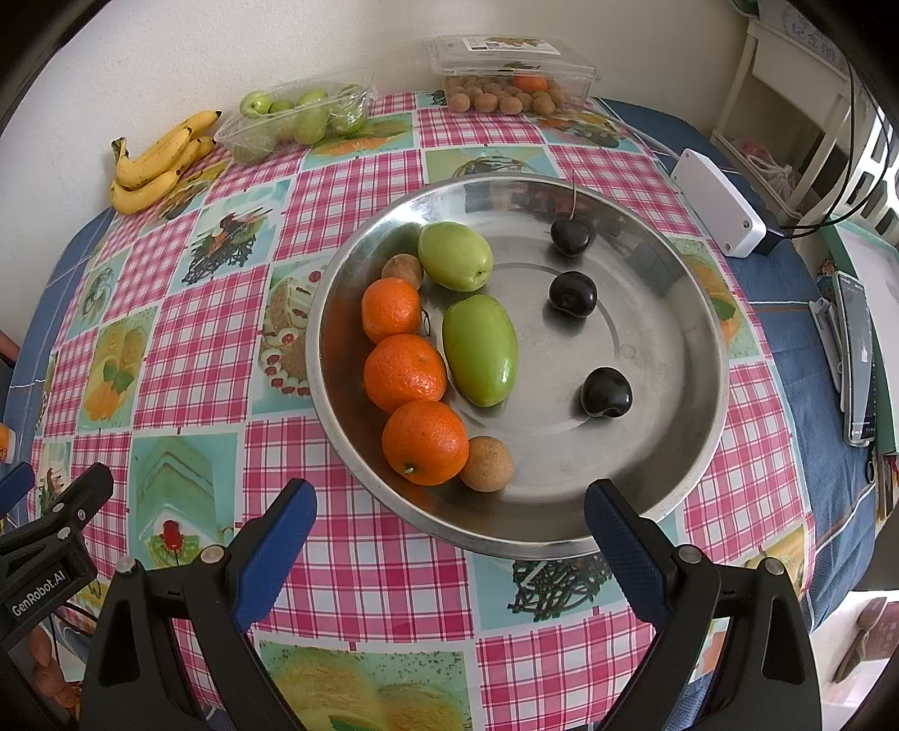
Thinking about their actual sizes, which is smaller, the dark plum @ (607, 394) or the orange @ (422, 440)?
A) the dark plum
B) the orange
A
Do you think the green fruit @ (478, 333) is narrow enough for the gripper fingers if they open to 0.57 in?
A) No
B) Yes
A
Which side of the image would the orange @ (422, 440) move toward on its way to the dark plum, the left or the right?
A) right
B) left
A
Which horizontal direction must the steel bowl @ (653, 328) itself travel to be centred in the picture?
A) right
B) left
B
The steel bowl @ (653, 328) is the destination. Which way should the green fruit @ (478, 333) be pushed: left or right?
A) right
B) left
A
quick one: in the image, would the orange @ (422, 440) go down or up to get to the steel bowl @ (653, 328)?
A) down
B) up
B
